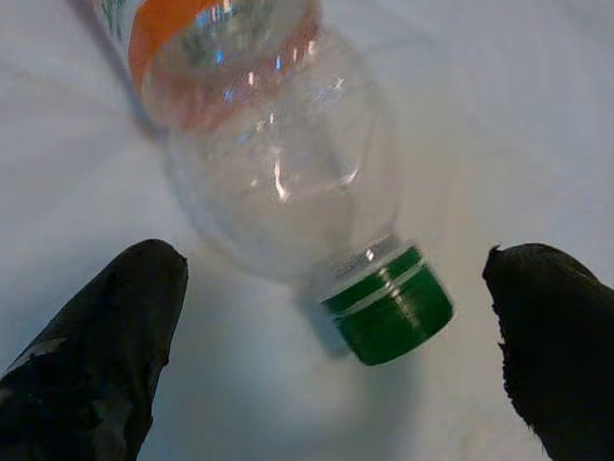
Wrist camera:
> In this picture, how far from the camera is point (62, 160) in cm? Return JSON.
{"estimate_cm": 13.6}
> Depth estimate for point (197, 45), please. In cm, please. Return JSON.
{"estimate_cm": 11.3}
> If you measured straight from point (231, 254) to point (321, 381) with a ruler, what would you get in cm? Return JSON.
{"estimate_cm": 4.8}
> Looking at this photo, would you say point (145, 301) is nearer to the camera than point (231, 254)? Return JSON.
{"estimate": true}
> How far is point (27, 287) from me, looking through this camera in cm? Return JSON.
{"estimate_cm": 12.5}
> If I drew a straight line from point (145, 301) to point (62, 160), how long would it be in cm? Return JSON.
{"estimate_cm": 7.6}
> Camera-to-point (205, 130) range in cm? Return JSON.
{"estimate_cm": 13.7}
> Estimate the real-world distance between point (27, 287) and point (197, 45). In cm, please. Return JSON.
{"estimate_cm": 7.9}
